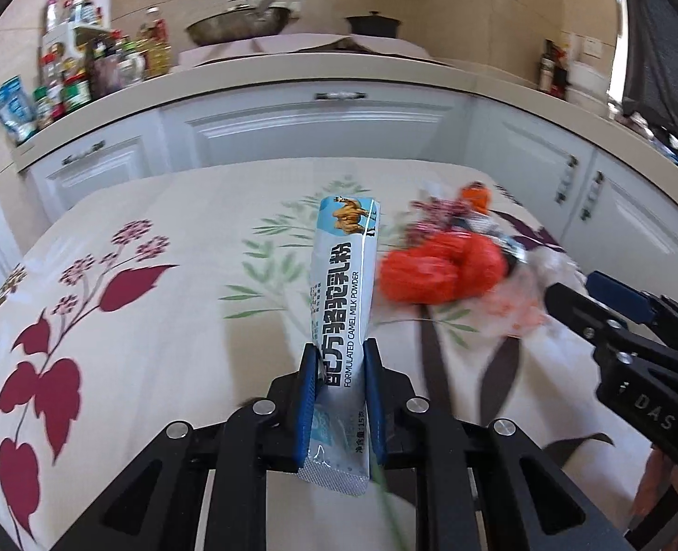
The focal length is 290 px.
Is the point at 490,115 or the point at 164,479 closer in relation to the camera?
the point at 164,479

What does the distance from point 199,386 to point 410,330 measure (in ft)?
0.46

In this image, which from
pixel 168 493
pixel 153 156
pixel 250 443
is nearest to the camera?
pixel 168 493

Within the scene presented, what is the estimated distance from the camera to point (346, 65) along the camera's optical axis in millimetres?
499

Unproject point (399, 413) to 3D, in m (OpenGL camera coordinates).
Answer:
(0.018, -0.040, -0.076)

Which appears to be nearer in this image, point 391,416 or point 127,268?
point 391,416

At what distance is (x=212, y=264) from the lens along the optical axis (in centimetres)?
23.0

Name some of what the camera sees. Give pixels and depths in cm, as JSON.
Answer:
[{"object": "pale blue milk powder sachet", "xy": [345, 271], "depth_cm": 12.0}]

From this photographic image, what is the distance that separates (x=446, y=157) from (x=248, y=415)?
2.870 ft

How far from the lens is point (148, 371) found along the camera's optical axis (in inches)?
5.91

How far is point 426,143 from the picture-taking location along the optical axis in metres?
0.72

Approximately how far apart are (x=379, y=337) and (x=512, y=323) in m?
0.10

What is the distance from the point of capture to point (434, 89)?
1.988ft

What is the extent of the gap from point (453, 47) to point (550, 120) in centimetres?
57.0

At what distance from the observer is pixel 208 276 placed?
0.22 meters

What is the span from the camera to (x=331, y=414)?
0.10 meters

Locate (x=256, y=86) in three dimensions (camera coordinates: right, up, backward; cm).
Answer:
(-17.1, 39.2, -48.3)

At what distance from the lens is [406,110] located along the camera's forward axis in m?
0.63
